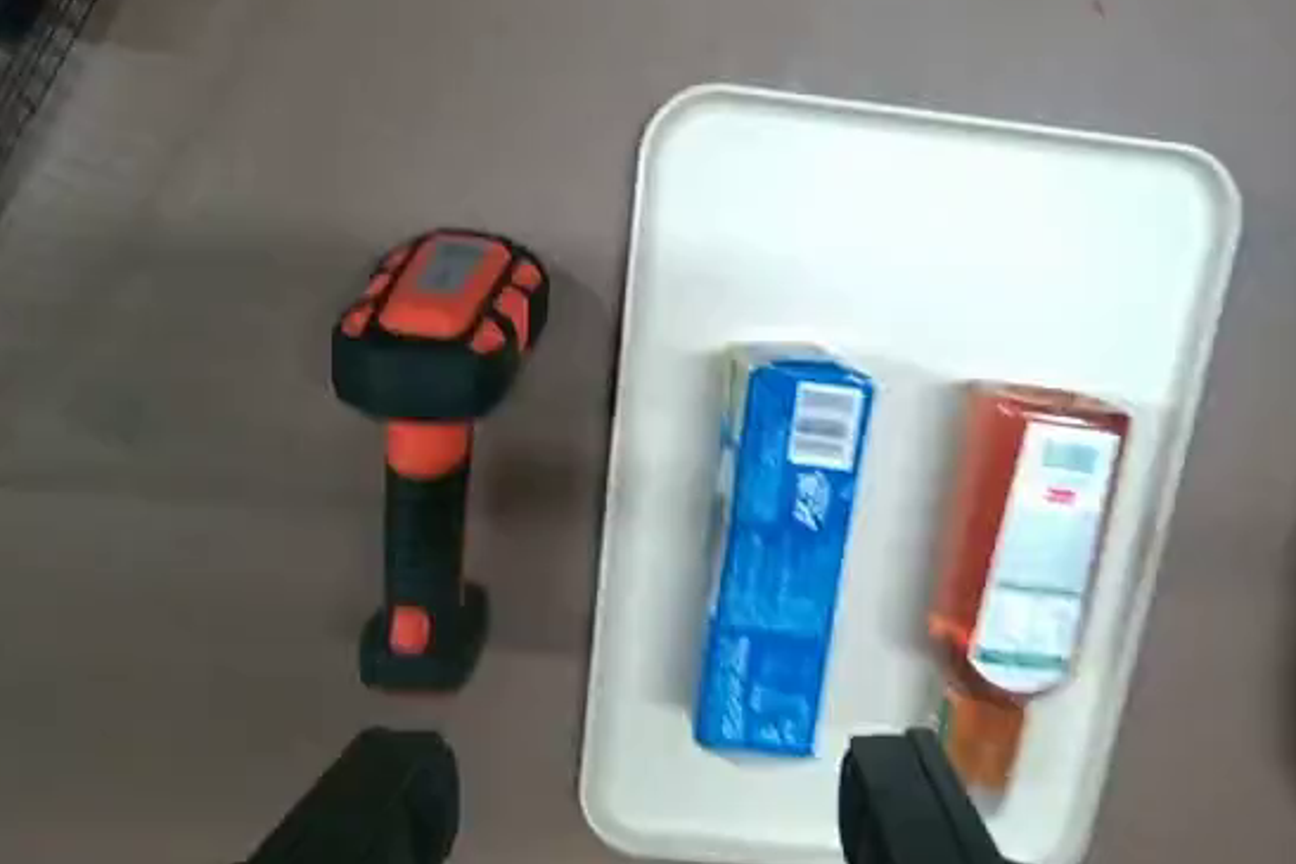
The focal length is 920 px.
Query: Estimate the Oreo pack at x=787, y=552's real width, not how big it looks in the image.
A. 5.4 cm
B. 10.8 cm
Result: A
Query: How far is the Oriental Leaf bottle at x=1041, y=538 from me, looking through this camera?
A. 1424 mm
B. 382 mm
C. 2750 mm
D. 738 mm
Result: B
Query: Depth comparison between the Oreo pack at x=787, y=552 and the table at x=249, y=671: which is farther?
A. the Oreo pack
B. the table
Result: B
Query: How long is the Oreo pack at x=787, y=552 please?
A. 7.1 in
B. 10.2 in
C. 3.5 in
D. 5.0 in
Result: A
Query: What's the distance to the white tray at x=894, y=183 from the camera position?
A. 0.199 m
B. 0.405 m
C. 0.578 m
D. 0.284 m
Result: B
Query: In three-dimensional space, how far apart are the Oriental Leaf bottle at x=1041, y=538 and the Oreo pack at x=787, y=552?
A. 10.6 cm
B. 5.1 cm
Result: A
